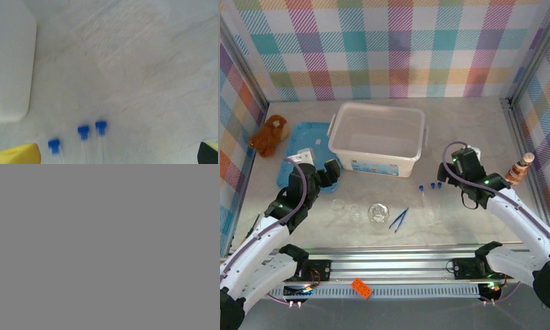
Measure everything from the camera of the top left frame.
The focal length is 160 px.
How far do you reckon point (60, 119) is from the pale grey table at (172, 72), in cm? 18.4
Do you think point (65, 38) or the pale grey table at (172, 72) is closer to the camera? pale grey table at (172, 72)
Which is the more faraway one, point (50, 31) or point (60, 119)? point (50, 31)
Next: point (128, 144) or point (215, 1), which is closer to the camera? point (128, 144)
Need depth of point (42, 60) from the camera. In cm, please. 28.5
